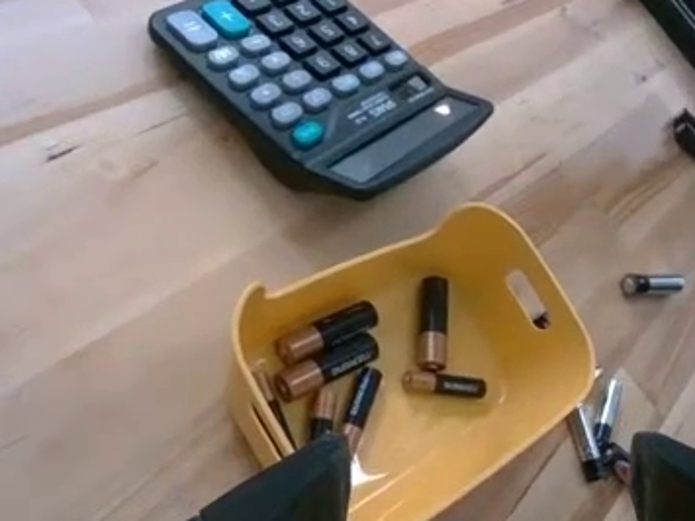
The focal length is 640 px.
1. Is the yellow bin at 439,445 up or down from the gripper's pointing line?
down
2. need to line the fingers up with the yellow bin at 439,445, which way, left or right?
left
